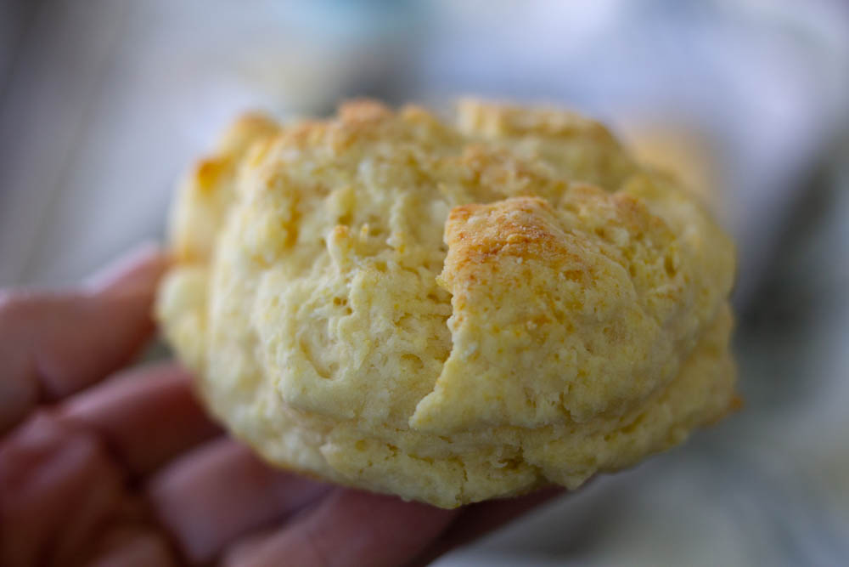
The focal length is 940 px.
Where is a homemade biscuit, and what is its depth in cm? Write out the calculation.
Position in the image: (446, 300)
Edge pixels: (170, 274), (730, 330)
Apparent size = √((730 - 170)² + (330 - 274)²) = 563 px
Actual size ≈ 7.2 cm
Distance = focal length × actual size / apparent size = 940 × 7.2 / 563 = 12.0 cm
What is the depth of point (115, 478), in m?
0.17
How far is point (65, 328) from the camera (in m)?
0.15
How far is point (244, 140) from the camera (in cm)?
14.5
